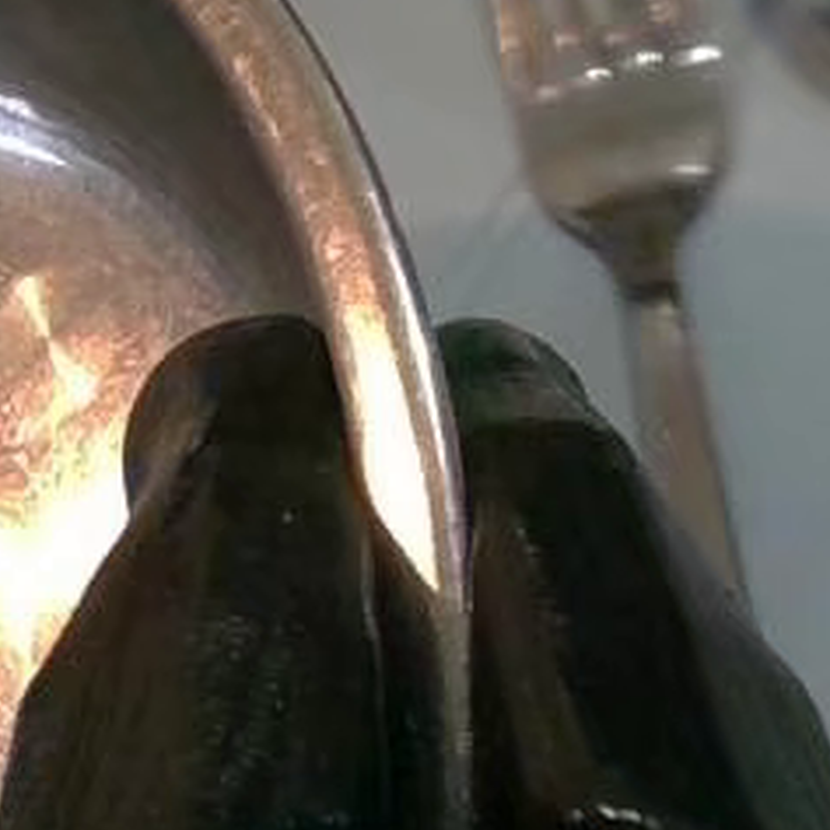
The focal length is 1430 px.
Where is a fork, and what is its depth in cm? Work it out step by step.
Pixel: (614, 78)
Opposite edges: (547, 209), (726, 160)
Apparent size = √((726 − 547)² + (209 − 160)²) = 186 px
Actual size ≈ 1.9 cm
Depth = focal length × actual size ÷ apparent size = 1430 × 1.9 ÷ 186 = 14.6 cm
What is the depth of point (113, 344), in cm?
13.0
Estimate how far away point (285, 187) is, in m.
0.081
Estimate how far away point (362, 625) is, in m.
0.065
